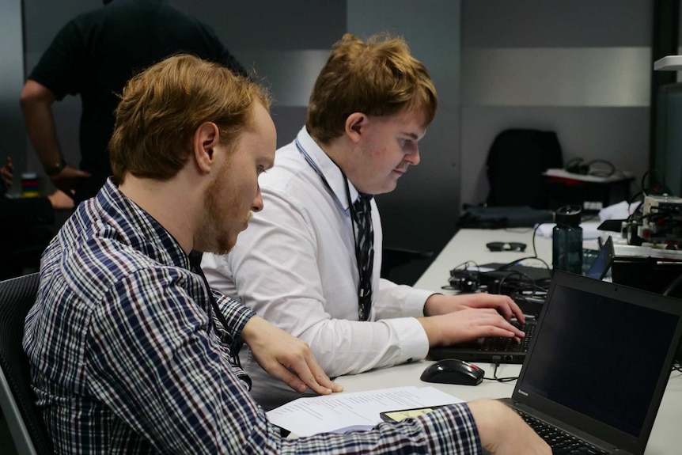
between the black and white striped tie @ (364, 253) and the mobile phone @ (406, 413) which is further from camera
the black and white striped tie

between the black water bottle @ (567, 240) and the black computer mouse @ (453, 373) which is further from camera
the black water bottle

between the sunglasses on desk @ (506, 246) and the laptop keyboard @ (510, 341) which is further from camera
the sunglasses on desk

Do you know how wide the black water bottle @ (567, 240) is in meters?
0.07 meters

What's the overall length of the black computer mouse @ (453, 373) in meters?
0.10 meters

